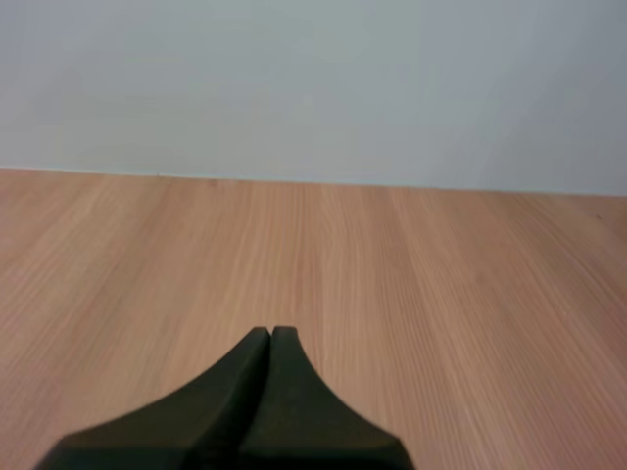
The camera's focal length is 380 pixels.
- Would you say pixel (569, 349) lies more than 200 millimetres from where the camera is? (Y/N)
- Y.
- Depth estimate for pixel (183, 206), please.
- 413 millimetres.
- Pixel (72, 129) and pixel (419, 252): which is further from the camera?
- Pixel (72, 129).
